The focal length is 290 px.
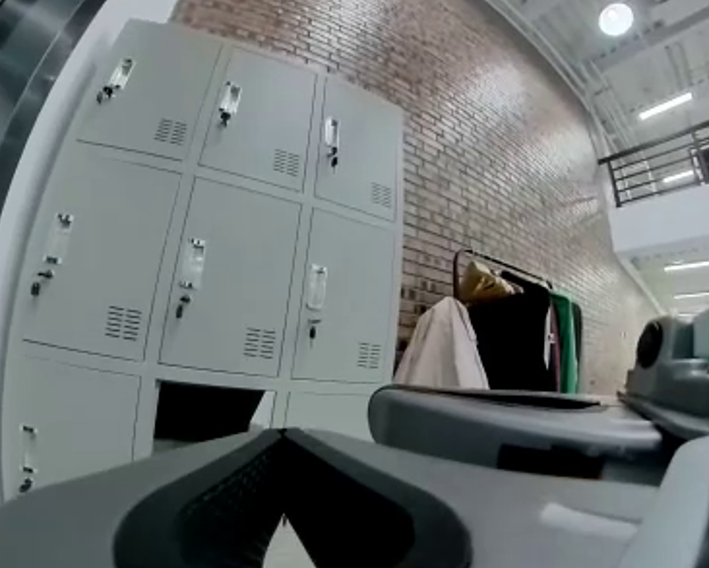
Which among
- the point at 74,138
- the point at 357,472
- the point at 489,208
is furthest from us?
the point at 489,208

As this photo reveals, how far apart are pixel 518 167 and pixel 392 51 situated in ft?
4.42

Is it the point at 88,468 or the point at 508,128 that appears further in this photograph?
the point at 508,128

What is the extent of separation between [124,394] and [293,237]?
502 millimetres

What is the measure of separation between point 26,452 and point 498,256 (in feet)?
7.52

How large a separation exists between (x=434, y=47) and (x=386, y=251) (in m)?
2.22

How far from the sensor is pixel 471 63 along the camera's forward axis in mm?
2306

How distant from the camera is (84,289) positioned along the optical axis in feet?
1.33

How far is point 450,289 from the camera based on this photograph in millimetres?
1582

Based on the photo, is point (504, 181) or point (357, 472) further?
point (504, 181)

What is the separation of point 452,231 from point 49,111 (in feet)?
5.72

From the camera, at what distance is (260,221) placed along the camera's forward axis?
629 millimetres

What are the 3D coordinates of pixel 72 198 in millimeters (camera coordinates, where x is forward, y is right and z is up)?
(404, -555, 186)

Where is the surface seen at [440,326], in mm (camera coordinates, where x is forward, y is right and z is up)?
(1158, 339, -163)

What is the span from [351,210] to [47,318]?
748 mm

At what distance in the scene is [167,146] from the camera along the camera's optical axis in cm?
52.8

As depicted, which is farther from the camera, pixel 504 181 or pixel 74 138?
pixel 504 181

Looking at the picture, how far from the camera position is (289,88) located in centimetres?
72.6

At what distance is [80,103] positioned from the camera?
1.369ft

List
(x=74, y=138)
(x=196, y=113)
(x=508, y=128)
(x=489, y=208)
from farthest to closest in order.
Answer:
(x=508, y=128) > (x=489, y=208) > (x=196, y=113) > (x=74, y=138)

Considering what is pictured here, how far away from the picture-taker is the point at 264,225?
63.3cm

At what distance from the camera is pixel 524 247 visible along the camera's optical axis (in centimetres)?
212.1

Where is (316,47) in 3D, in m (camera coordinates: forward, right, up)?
(1.361, -0.135, 1.296)
